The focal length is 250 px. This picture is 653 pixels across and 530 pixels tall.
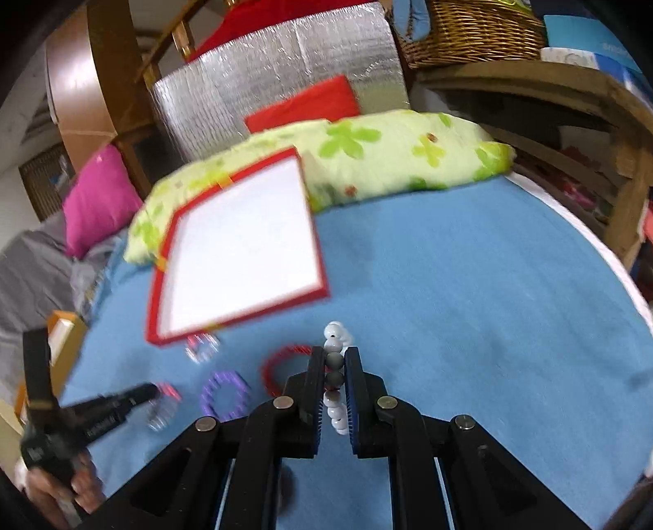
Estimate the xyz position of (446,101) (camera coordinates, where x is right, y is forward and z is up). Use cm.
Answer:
(46.6, 76.7, 66.4)

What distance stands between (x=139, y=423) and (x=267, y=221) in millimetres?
316

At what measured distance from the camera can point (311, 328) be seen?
0.782 ft

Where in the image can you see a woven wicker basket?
(470, 27)

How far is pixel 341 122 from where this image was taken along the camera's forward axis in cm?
41.8

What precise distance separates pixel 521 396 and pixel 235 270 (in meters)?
0.340

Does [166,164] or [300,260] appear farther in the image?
[166,164]

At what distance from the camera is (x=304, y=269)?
0.280 m

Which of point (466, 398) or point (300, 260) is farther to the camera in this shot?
point (300, 260)

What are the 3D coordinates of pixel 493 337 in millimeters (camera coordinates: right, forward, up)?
(144, 176, -59)

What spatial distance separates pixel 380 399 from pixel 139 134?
122.3 centimetres

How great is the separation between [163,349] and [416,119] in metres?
0.543

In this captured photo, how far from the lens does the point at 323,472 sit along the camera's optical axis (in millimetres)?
132

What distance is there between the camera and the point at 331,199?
391 millimetres

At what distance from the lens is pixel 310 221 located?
30.7cm

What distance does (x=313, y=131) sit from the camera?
0.416m

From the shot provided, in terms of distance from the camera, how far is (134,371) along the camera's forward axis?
0.258m

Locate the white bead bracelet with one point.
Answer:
(335, 331)

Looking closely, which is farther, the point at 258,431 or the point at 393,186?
the point at 393,186
